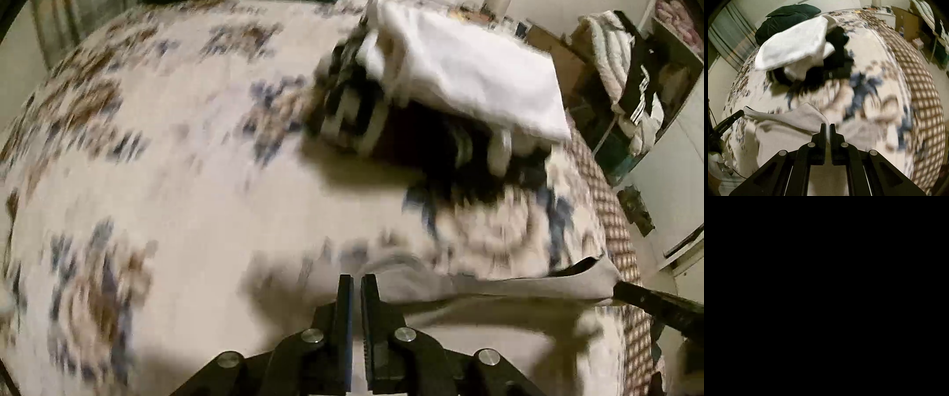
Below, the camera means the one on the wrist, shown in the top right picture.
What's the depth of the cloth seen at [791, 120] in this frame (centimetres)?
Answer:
19.1 cm
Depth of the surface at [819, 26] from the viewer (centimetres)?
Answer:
17.8 cm
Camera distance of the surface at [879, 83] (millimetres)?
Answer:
238 mm
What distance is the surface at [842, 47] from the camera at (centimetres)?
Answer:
24.2 cm
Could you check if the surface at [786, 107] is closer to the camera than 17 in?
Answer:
yes
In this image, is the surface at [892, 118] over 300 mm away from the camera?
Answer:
no
